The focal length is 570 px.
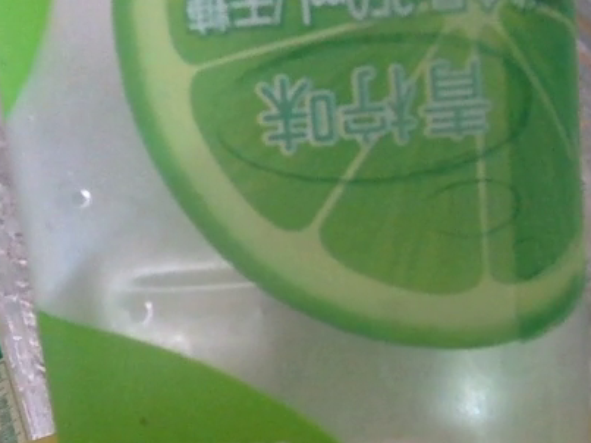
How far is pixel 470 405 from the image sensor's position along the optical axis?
5.0 cm

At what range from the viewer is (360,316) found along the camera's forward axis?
0.160 ft

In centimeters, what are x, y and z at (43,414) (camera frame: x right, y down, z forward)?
(-5.1, 3.9, 12.1)

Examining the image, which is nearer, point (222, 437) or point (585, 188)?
point (222, 437)

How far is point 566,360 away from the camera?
52 millimetres

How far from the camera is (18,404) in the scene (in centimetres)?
12.1

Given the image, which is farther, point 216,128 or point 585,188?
point 585,188

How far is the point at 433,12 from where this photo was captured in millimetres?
47

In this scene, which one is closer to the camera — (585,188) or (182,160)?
(182,160)

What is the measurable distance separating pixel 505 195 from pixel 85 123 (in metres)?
0.037

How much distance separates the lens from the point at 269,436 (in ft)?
0.160

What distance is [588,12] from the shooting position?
92 millimetres

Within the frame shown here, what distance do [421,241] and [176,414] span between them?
25 millimetres

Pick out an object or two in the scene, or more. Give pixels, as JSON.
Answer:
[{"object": "lime-green soda-water label", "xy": [316, 232]}]

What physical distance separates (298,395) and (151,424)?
1.3 centimetres

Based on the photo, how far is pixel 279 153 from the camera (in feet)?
0.159

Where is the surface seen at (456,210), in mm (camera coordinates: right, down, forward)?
(14, -1, 49)

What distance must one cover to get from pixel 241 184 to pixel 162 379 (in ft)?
0.058
